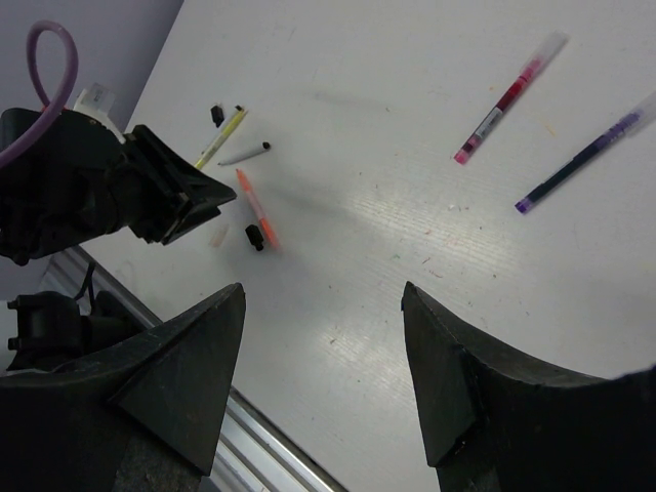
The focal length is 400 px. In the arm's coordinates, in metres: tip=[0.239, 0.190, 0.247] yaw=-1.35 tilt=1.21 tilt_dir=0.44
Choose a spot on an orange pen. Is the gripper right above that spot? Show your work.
Orange pen: pixel (244, 183)
Spot straight below the gripper: (476, 330)
Offset right in the picture ≈ -0.273 m
Offset up in the picture ≈ 0.196 m
Picture right, in the arm's axes = (cos(yaw), sin(yaw)) = (cos(-1.35), sin(-1.35)) = (0.219, -0.976)
Picture up, in the arm's axes = (-sin(yaw), cos(yaw)) = (0.976, 0.219)
Move = offset right × picture right + offset up × picture up = -0.273 × (0.219, -0.976) + 0.196 × (0.976, 0.219) = (0.132, 0.309) m
New position = tip + move = (0.239, 0.190) + (0.132, 0.309) = (0.371, 0.499) m
Length of the move = √(0.132² + 0.309²) = 0.336 m
Lined up (within 0.02 m)? 0.336 ≥ 0.02, so no
